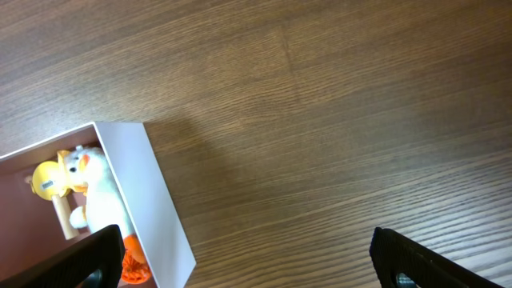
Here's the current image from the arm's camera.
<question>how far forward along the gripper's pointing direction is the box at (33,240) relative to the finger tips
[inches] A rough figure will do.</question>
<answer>7 in</answer>
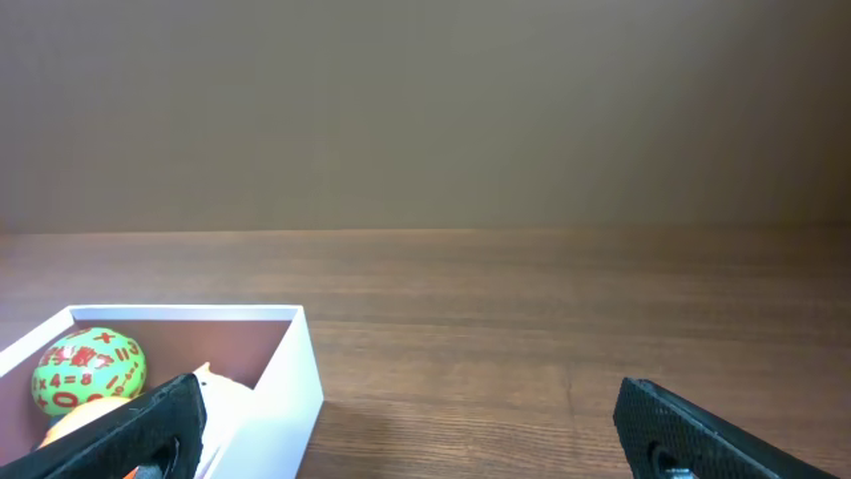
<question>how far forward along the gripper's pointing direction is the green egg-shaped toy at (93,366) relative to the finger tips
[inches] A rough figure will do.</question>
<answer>6 in</answer>
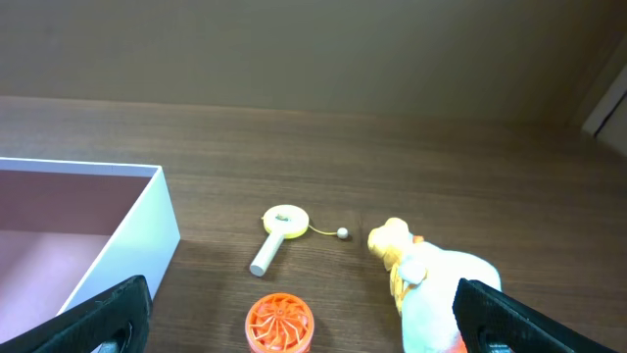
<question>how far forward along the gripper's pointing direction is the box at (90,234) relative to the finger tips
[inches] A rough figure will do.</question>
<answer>8 in</answer>
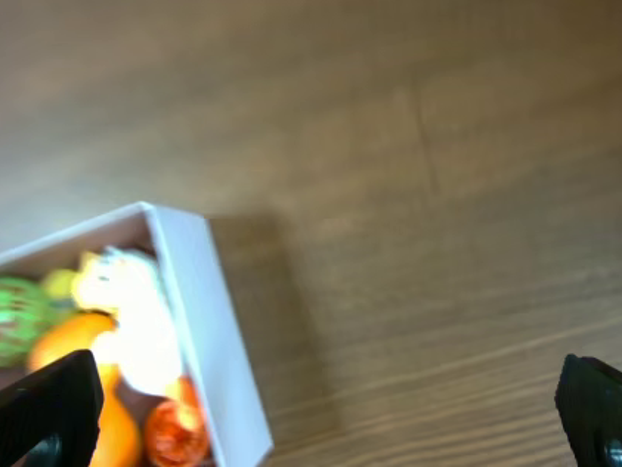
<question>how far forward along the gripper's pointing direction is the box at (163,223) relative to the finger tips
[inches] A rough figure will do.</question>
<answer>9 in</answer>
